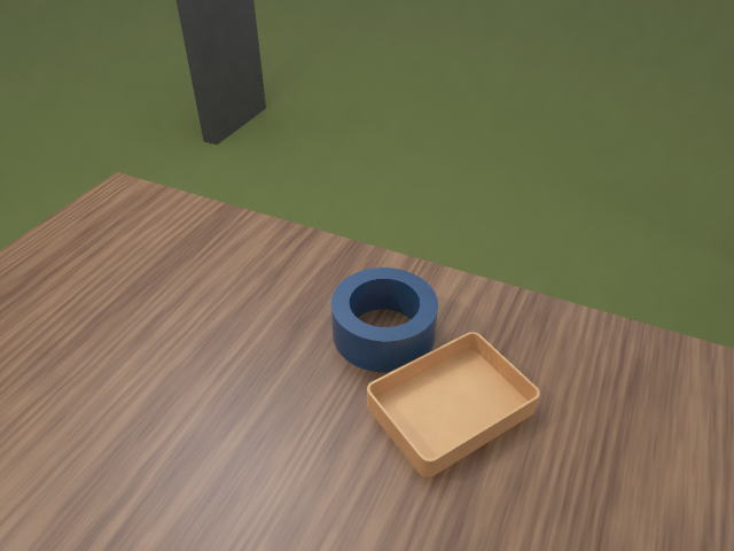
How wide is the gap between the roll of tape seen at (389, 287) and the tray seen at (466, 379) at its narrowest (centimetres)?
1 centimetre.
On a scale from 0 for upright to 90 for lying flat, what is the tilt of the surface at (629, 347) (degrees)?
90°.
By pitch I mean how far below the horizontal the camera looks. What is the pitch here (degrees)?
41°.
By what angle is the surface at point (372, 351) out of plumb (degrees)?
0°.
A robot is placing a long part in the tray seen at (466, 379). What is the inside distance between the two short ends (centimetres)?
14 centimetres.
